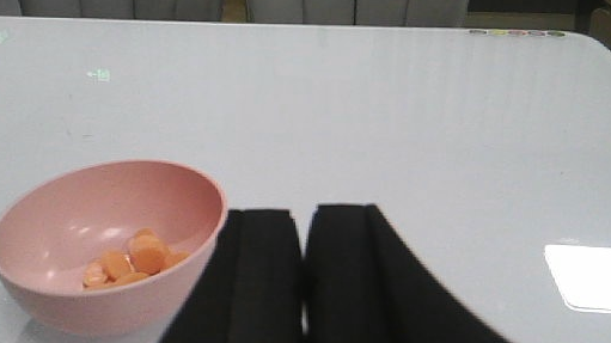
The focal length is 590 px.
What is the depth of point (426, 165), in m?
0.525
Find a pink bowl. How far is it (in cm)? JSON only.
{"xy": [84, 212], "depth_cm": 39.7}
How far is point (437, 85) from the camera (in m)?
0.697
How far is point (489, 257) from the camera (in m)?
0.408
